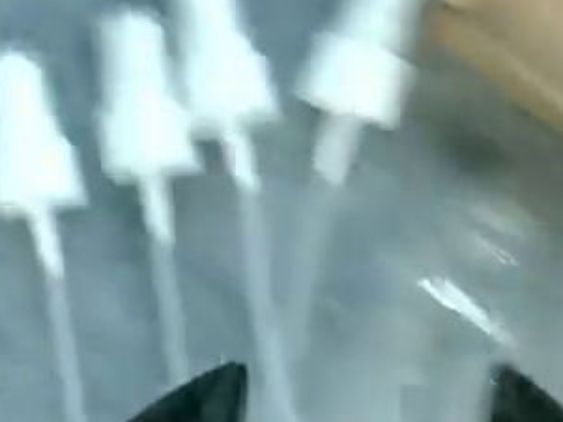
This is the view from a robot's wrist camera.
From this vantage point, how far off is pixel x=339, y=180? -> Roughly 220 mm.
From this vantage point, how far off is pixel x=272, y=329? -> Roughly 225 mm.
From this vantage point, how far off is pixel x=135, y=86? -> Roughly 210 mm.
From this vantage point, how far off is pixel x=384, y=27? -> Roughly 200 mm.
